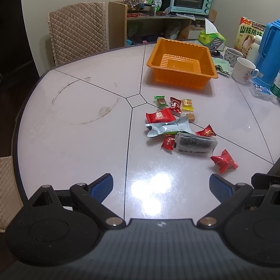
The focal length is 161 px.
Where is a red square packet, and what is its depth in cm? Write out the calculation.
Position in the image: (160, 116)
Endpoints: (147, 120), (172, 114)
Size in pixels = √((172 - 147)² + (120 - 114)²) = 26 px
Physical size ≈ 6.4 cm
Depth = focal length · physical size / size in pixels = 161 · 6.4 / 26 = 39.6 cm
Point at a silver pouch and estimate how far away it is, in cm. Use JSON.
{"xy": [168, 127], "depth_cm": 35.8}
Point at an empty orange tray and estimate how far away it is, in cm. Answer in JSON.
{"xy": [181, 73], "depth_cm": 45.2}
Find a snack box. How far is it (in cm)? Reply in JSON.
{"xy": [250, 32], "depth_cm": 59.3}
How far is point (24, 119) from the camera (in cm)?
35.1
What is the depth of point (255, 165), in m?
0.352
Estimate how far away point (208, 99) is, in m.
0.474
